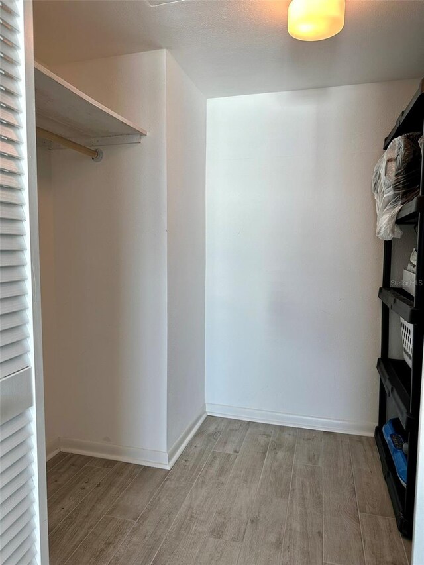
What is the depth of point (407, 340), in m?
2.004
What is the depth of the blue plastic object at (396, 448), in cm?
196.2
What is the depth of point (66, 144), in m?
1.924
